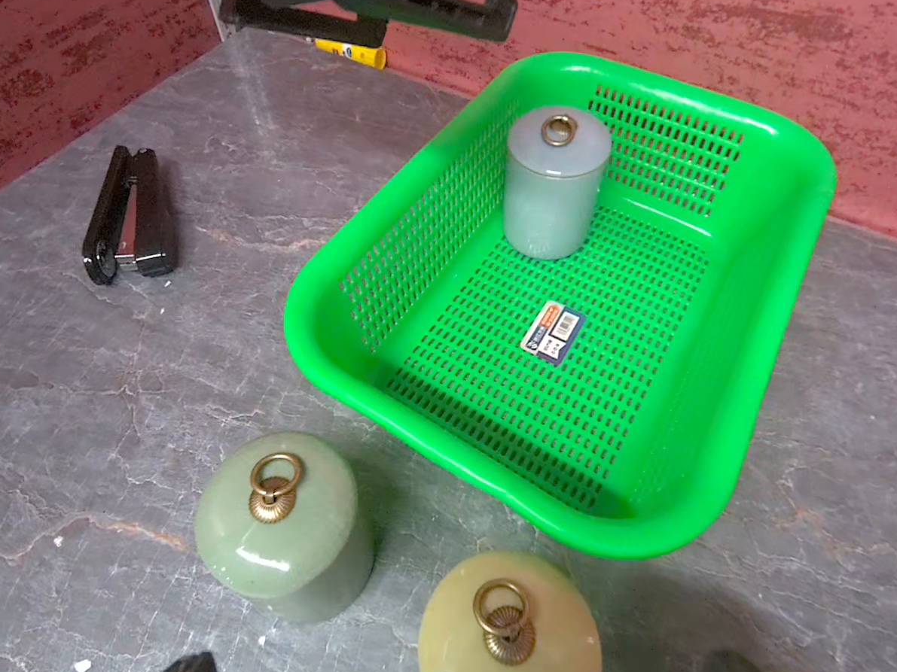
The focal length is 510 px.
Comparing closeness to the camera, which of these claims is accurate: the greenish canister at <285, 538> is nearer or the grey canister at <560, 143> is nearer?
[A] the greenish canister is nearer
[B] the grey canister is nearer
[A] the greenish canister is nearer
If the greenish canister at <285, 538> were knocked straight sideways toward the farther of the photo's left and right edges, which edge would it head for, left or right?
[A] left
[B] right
[B] right
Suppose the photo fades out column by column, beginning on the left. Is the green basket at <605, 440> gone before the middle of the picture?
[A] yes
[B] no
[B] no
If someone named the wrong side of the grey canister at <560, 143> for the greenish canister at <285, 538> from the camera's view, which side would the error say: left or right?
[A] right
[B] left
[A] right
